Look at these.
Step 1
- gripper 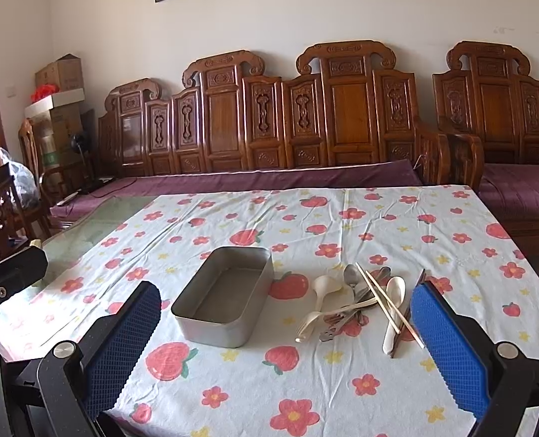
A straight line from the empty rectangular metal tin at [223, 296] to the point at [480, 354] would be 0.52 m long.
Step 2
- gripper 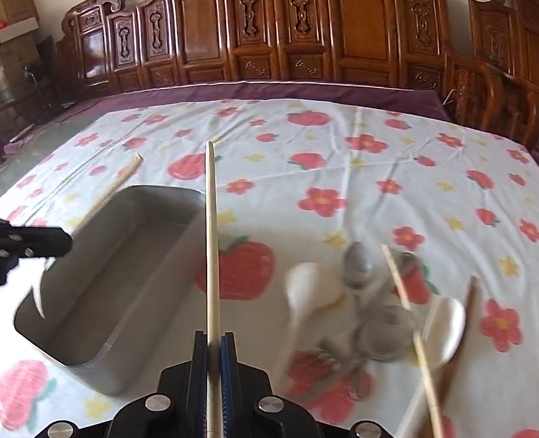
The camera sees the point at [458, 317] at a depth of 0.22 m.
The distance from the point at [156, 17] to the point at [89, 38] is 0.51 m.
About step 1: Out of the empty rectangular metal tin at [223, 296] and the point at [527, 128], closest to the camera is the empty rectangular metal tin at [223, 296].
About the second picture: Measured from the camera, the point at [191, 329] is 0.25 m away.
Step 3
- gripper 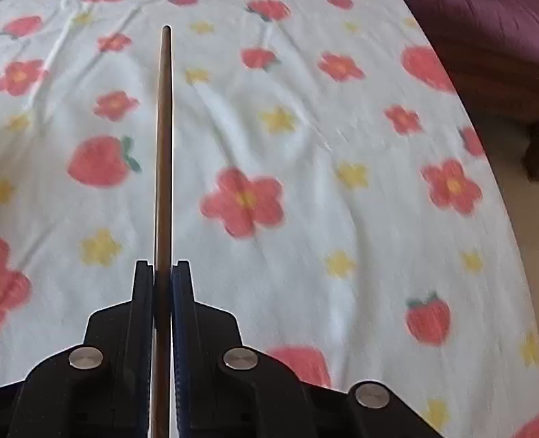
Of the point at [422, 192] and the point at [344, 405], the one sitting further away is the point at [422, 192].
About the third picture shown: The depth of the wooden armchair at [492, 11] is 0.72 m.
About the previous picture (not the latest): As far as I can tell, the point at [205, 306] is 0.26 m from the camera.
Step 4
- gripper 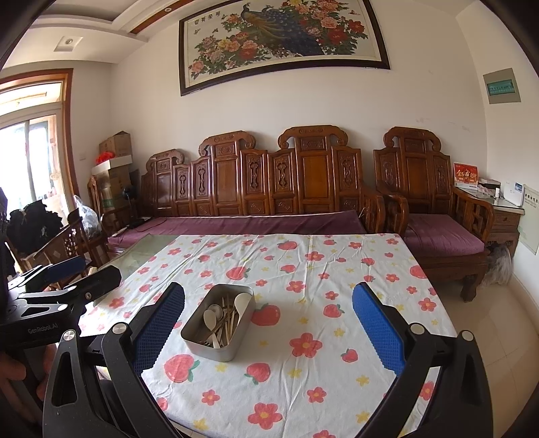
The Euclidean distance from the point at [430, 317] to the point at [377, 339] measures 0.49 m.
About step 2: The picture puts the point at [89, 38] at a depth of 1.38 m.
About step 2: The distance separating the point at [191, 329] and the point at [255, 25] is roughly 1.29 m.
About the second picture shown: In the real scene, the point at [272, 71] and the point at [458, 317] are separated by 1.24 m, point to point.
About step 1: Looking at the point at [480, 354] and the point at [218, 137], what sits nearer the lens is the point at [480, 354].
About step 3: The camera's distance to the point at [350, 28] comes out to 0.43 m.
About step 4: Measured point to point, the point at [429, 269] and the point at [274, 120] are 1.46 m apart.
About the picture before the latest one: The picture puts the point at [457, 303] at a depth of 0.26 m.
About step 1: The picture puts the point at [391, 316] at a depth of 0.42 m.
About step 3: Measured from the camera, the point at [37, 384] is 0.06 m away.
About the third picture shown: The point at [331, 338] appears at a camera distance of 0.24 m.
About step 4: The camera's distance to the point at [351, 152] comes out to 1.35 m.
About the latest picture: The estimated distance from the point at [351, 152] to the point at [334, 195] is 0.35 m.
